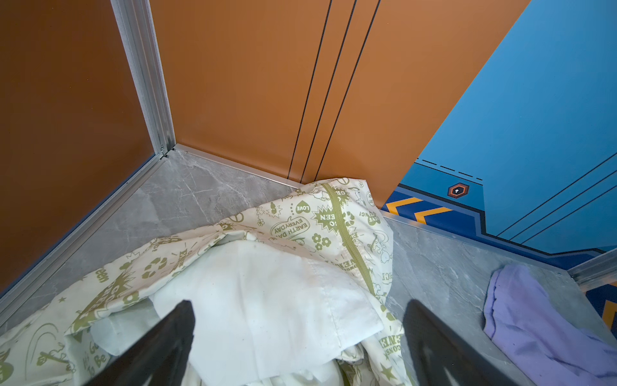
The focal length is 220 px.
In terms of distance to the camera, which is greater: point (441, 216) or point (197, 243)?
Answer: point (441, 216)
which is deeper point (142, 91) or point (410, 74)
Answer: point (142, 91)
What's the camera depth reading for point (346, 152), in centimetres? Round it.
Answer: 52 cm
